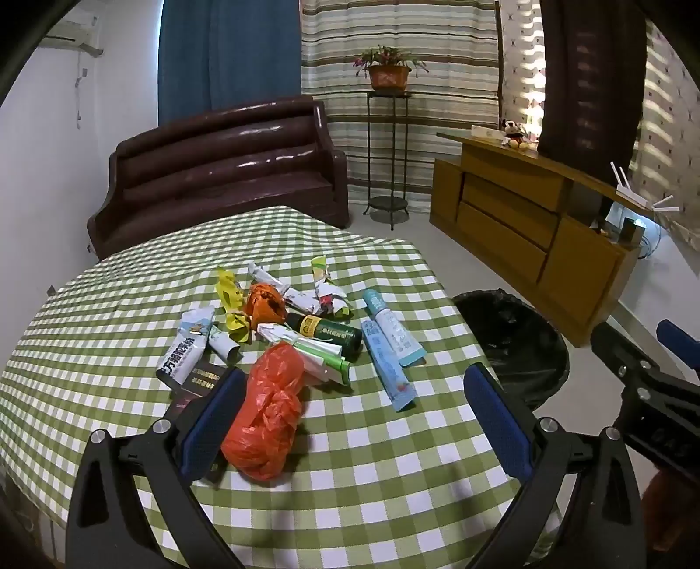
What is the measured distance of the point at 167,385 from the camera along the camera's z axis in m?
0.17

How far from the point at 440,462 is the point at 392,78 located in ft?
5.87

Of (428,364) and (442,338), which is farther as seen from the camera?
(442,338)

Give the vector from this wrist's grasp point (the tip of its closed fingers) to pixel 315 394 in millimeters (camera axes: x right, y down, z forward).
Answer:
(-29, 41, 65)

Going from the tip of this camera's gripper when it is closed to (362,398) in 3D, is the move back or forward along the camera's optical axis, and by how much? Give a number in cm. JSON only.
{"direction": "forward", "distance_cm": 6.0}

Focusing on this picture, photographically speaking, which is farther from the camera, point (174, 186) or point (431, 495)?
point (174, 186)

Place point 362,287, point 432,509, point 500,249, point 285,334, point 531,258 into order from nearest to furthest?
1. point 432,509
2. point 285,334
3. point 362,287
4. point 531,258
5. point 500,249

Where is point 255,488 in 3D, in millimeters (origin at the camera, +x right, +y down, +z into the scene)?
(-64, 125, 131)

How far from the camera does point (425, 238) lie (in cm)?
167.7

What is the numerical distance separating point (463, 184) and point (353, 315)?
4.789 feet

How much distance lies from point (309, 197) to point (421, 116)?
1.04 m

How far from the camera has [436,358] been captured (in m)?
0.22

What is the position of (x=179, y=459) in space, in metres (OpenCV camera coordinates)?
(-0.049, 0.046, 0.052)

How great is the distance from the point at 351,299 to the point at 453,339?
0.11m

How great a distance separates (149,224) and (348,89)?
1743mm

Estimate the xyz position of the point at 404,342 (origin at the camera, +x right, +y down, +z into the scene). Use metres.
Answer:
(0.041, 0.039, 0.218)

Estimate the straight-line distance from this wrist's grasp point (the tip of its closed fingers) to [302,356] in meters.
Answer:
0.07

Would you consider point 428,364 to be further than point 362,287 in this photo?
No

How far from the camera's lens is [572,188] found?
73.8cm

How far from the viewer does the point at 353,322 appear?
258mm

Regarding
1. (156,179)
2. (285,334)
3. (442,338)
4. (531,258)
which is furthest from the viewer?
(156,179)

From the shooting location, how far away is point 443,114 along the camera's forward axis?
1.55 m

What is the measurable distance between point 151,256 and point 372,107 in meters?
1.84

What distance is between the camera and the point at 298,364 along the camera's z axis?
7.04 inches

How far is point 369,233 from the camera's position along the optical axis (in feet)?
5.69

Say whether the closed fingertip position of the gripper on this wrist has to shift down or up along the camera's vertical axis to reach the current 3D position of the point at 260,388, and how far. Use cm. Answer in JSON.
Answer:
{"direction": "down", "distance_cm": 2.4}

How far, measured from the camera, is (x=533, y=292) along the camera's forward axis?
1085 millimetres
